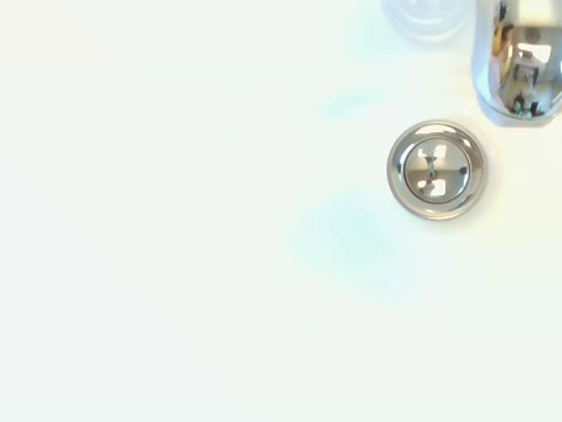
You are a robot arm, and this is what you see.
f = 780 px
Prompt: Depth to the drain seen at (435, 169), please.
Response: 46.5 cm

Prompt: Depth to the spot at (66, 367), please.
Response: 48.3 cm

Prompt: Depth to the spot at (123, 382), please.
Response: 47.8 cm

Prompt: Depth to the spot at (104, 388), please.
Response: 47.9 cm

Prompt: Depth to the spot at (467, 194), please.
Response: 46.2 cm

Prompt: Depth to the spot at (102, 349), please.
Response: 48.2 cm

